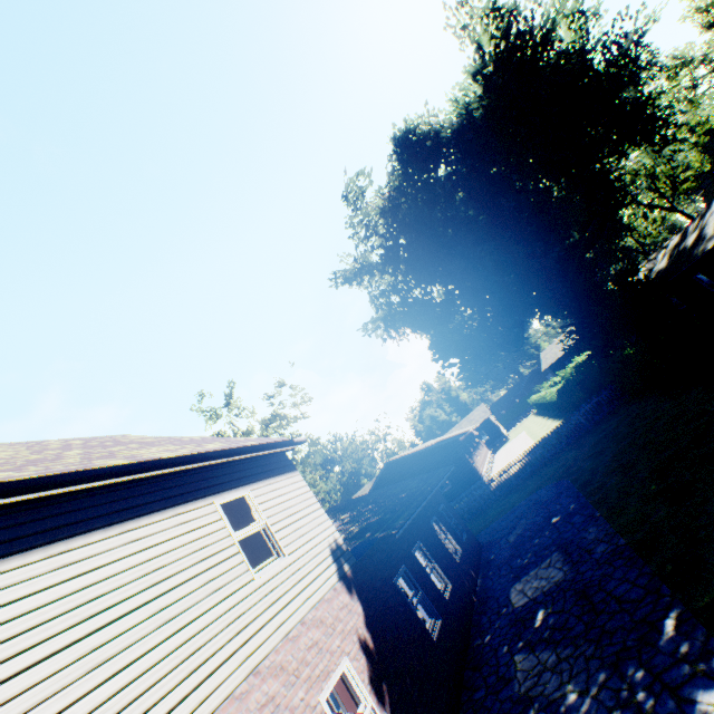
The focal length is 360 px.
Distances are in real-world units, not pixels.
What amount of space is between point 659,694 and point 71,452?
417 inches

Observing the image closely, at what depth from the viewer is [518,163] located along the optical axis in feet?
89.9

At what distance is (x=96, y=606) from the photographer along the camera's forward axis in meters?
4.23

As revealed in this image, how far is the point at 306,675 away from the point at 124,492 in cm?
401

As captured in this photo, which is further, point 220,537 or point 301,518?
point 301,518

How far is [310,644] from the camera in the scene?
19.8ft

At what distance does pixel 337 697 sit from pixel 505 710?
286 inches

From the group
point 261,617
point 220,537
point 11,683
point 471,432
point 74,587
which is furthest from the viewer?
point 471,432

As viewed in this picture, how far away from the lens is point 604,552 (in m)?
8.80

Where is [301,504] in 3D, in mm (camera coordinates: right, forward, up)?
(-1328, 8586, -3555)

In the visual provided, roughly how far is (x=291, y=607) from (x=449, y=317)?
29.6m

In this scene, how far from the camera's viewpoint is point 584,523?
10992mm

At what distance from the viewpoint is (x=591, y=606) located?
7.41 m

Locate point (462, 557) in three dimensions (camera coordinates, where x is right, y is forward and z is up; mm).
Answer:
(4063, 13758, -7717)

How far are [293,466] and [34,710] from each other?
634 centimetres

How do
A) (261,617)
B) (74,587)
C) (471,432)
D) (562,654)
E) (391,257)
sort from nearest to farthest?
(74,587), (261,617), (562,654), (391,257), (471,432)

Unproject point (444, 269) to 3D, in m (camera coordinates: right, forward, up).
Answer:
(7.82, 31.88, 7.82)

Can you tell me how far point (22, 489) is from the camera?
417cm

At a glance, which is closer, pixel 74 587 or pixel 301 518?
pixel 74 587

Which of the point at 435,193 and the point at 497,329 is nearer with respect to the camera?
the point at 435,193

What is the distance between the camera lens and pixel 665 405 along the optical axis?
599 inches

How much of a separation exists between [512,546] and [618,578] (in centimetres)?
673

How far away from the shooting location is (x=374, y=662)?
22.2 feet
